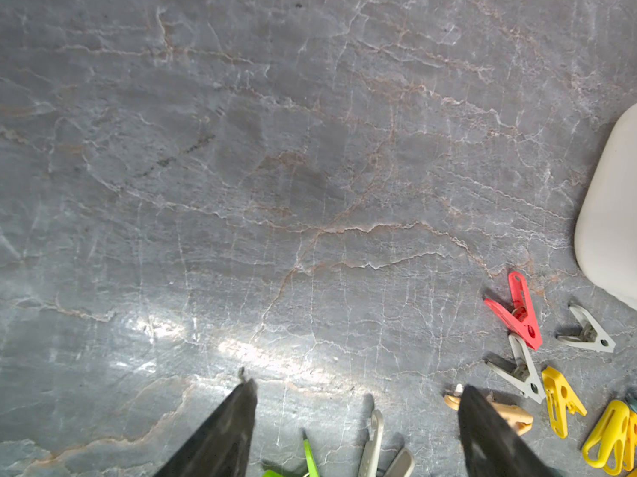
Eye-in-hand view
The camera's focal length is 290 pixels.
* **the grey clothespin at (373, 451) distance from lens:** 170 millimeters.
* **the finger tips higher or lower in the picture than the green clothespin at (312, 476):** Higher.
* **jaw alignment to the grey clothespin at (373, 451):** Right: 12 millimeters, down: 97 millimeters.
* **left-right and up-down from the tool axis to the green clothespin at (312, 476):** Left: 24 millimeters, down: 103 millimeters.
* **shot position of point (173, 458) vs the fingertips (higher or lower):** Lower.
